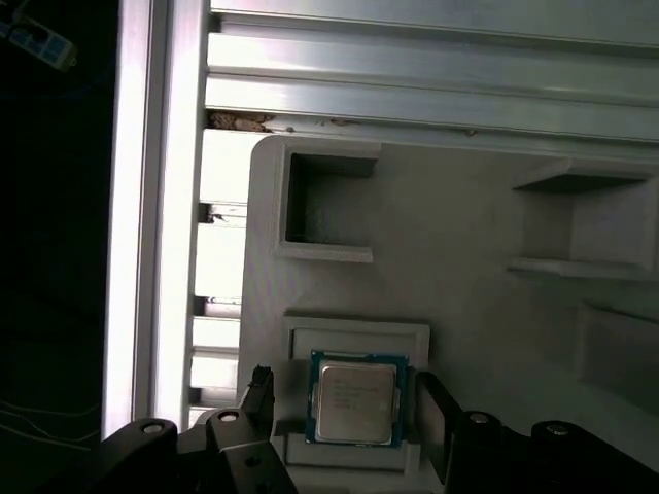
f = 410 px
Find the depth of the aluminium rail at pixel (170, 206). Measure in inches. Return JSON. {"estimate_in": 6.9}
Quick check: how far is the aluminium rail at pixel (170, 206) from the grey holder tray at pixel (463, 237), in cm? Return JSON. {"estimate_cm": 12.4}
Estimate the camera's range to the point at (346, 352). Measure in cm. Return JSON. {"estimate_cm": 16.0}
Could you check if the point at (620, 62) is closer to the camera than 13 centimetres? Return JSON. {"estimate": false}
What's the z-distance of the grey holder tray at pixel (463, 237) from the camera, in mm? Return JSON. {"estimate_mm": 168}
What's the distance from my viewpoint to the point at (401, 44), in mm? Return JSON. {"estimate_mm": 173}
